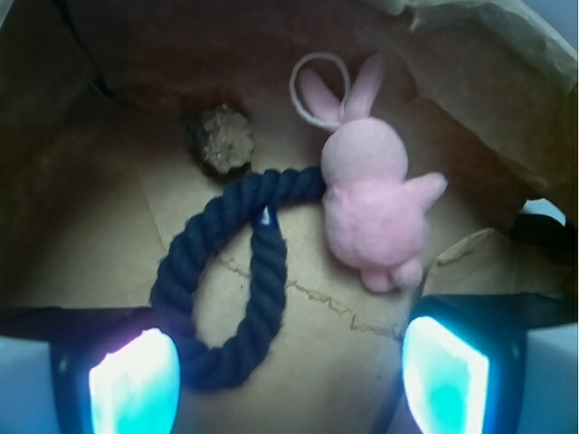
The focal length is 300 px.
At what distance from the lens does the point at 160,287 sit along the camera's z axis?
11.2 centimetres

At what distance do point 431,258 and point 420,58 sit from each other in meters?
0.091

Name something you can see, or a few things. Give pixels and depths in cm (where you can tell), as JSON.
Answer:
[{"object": "navy rope", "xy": [222, 270]}, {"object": "pink bunny", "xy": [371, 193], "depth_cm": 11.2}]

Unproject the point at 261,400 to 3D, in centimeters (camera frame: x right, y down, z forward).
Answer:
(-0.6, 7.7, 12.5)

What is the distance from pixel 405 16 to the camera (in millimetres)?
91

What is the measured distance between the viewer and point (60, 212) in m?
0.141

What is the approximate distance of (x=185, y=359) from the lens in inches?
4.33

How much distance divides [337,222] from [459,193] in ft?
0.267

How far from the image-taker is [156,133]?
158mm

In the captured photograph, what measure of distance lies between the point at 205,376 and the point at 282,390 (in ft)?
0.118

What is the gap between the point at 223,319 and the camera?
133mm

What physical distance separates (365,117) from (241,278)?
8.8cm

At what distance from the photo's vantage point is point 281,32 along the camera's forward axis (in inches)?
4.84

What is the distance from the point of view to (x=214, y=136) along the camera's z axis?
0.130 m

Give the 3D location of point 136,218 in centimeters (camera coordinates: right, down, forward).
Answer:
(-6.8, -0.2, 14.4)

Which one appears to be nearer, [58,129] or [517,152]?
[517,152]

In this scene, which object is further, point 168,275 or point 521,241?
point 521,241
